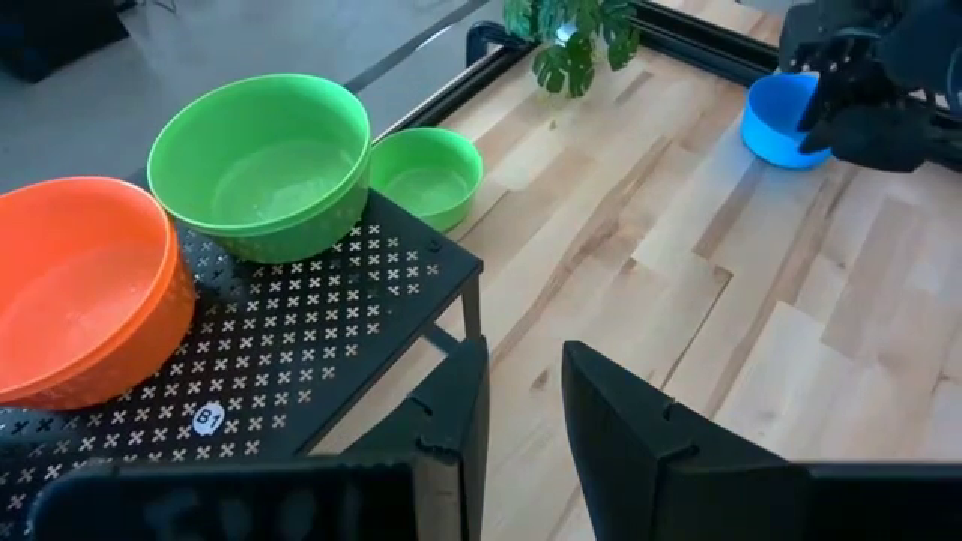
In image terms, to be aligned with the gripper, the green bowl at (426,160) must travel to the right.
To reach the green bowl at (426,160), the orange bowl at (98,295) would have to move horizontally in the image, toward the right.
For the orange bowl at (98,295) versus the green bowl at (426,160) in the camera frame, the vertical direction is down.
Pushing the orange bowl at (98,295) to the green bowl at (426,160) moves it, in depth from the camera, farther
